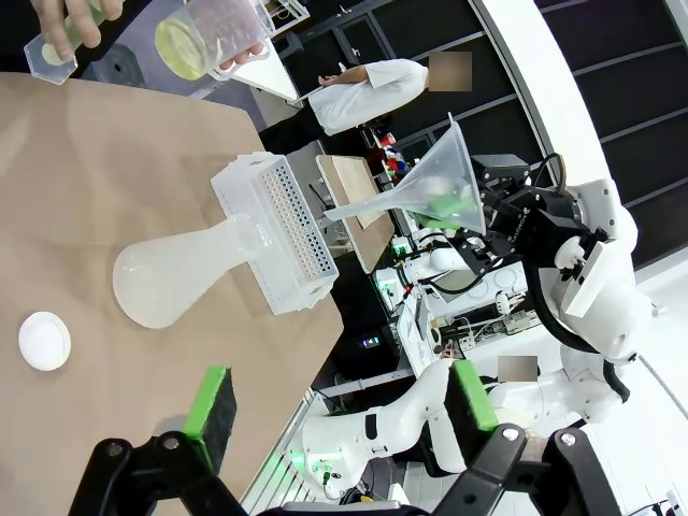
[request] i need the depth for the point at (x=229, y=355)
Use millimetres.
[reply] 529 mm.
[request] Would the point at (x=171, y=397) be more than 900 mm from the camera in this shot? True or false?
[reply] False.
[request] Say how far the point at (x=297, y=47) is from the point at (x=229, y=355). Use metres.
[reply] 4.844 m.
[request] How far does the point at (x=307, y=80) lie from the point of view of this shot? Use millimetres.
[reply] 4776 mm.
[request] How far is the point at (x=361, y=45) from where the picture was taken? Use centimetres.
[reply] 453.3 cm.
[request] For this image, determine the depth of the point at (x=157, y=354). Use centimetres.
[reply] 40.7 cm.
